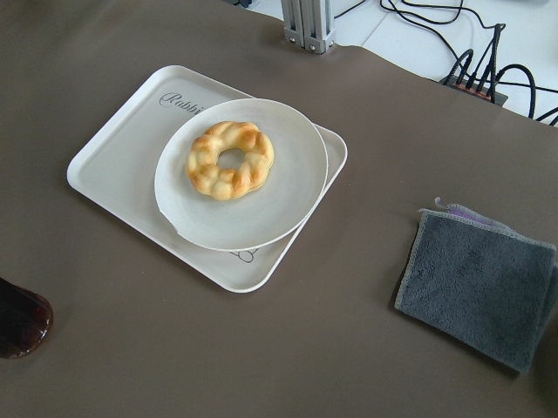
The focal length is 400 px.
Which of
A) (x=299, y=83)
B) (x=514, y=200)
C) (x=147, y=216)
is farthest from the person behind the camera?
(x=299, y=83)

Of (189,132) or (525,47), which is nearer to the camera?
(189,132)

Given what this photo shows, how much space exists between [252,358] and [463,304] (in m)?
0.205

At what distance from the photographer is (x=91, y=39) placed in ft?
2.092

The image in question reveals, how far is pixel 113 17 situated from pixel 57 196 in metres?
0.328

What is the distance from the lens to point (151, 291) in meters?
0.435

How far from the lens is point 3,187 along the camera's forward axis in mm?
529

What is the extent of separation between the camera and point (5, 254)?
48.2 centimetres

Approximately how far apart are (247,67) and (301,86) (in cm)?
8.7

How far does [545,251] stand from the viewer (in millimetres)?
385

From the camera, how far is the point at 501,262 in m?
0.388

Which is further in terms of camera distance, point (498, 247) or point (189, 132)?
point (189, 132)

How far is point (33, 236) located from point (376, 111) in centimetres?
44.4

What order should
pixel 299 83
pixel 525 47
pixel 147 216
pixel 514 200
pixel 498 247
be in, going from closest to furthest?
pixel 498 247 → pixel 514 200 → pixel 147 216 → pixel 299 83 → pixel 525 47

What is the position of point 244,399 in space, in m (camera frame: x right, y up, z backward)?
(-0.033, -0.178, -0.374)

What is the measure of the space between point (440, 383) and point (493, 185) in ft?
0.697

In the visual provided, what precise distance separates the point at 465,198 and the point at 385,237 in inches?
3.77

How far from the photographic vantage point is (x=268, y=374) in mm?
380

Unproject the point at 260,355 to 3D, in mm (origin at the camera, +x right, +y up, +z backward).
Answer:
(-19, -143, -389)

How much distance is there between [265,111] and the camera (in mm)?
495

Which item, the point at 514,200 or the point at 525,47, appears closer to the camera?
the point at 514,200

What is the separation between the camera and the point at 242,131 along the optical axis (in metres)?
0.473

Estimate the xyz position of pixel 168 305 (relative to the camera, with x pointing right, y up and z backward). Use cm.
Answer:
(-11.7, -10.3, -42.5)
